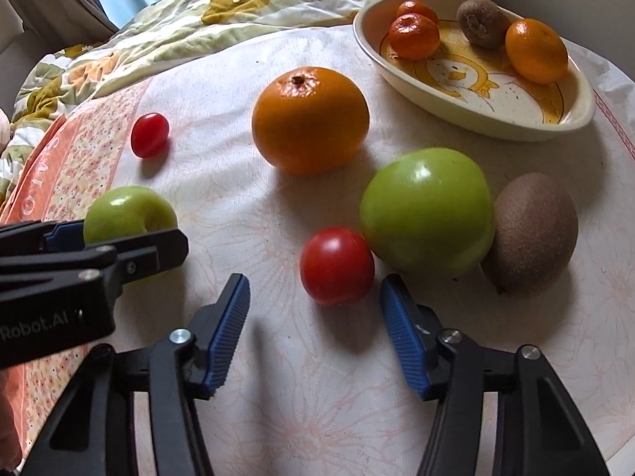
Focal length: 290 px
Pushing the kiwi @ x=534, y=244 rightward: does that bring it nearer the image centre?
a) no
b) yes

a)

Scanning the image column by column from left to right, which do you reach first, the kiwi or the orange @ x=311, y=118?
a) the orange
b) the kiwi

a)

